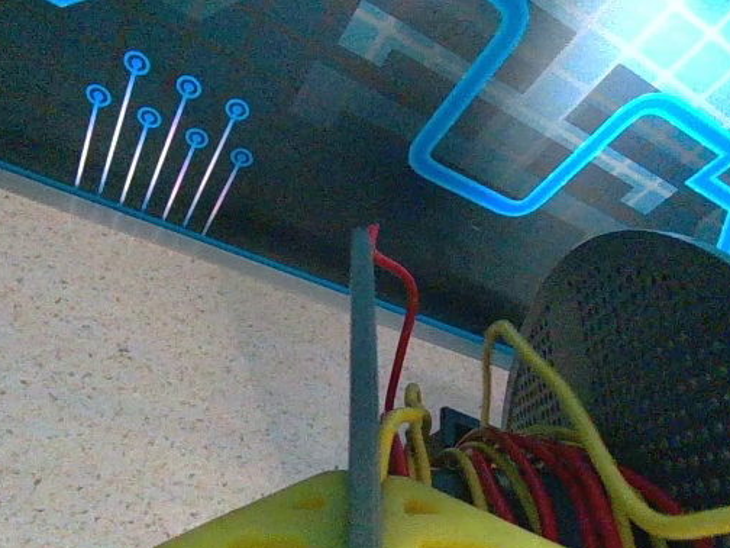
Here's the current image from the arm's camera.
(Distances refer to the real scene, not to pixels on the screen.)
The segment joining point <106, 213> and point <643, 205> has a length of 46 cm.
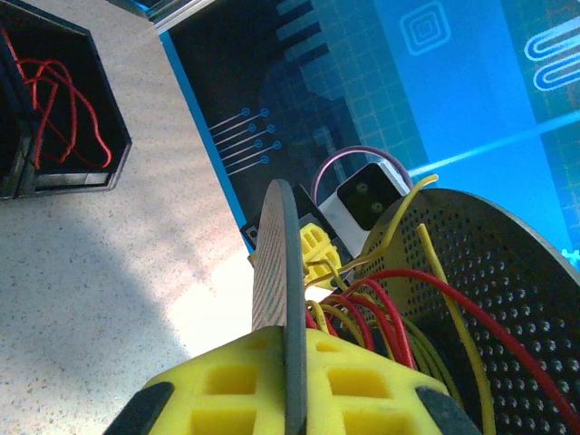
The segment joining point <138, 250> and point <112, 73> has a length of 29 cm.
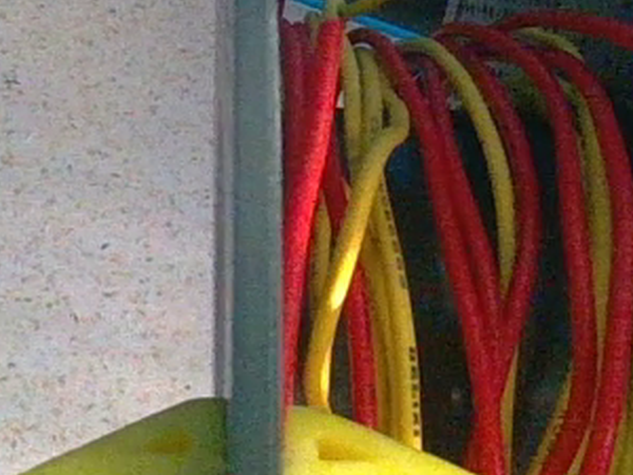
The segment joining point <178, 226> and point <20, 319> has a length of 10 cm.
